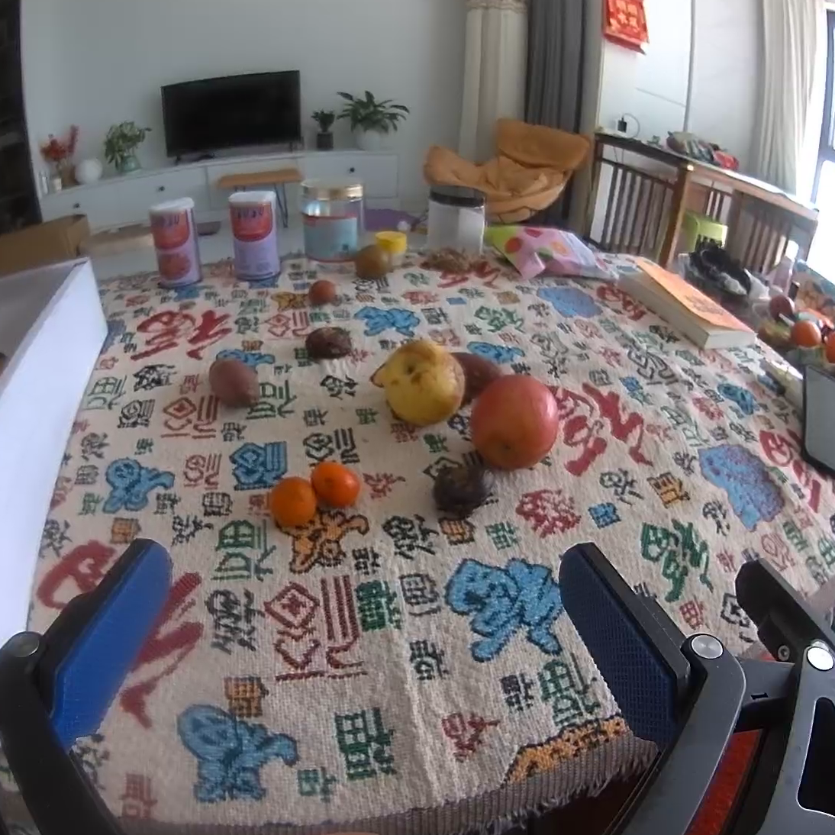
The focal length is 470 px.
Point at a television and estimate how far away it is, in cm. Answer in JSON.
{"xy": [251, 109], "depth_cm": 241.1}
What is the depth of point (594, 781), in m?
0.161
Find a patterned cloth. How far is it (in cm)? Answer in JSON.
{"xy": [387, 667], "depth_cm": 22.4}
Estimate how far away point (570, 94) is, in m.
2.001
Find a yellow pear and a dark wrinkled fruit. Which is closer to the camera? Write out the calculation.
Yellow pear: pixel (420, 378), depth ≈ 35.1 cm
Dark wrinkled fruit: pixel (463, 488), depth ≈ 29.4 cm
Comparison: 29.4 < 35.1
Closer to the camera: dark wrinkled fruit
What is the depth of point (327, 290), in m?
0.552
